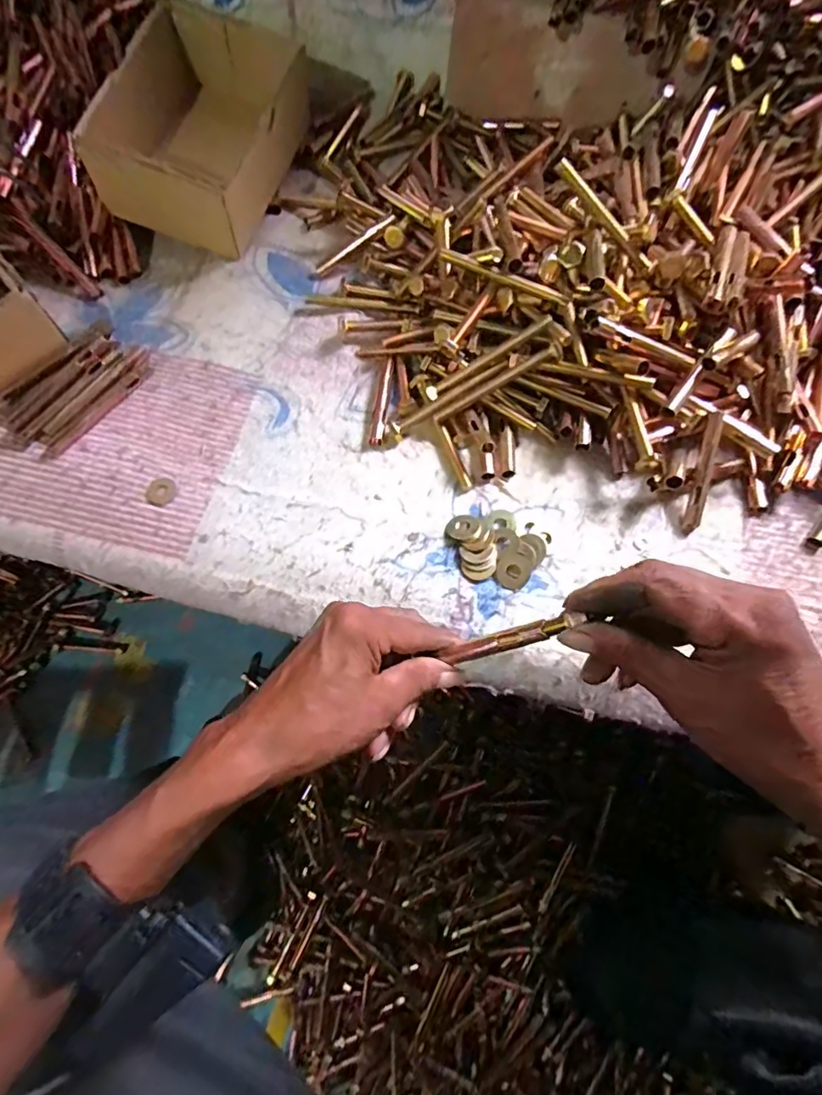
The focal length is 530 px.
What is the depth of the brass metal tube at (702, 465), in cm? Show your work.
Endpoints: (720, 410), (687, 534)
Real span ≈ 9.4 cm
Apparent span = √((720 - 687)² + (534 - 410)²) = 128 px
Distance = focal length · real span / apparent span = 530 · 9.4 / 128 = 38.9 cm
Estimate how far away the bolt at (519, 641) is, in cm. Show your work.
Endpoints: (441, 660), (585, 617)
Real span ≈ 8.6 cm
Apparent span = √((585 - 441)² + (660 - 617)²) = 150 px
Distance = focal length · real span / apparent span = 530 · 8.6 / 150 = 30.4 cm
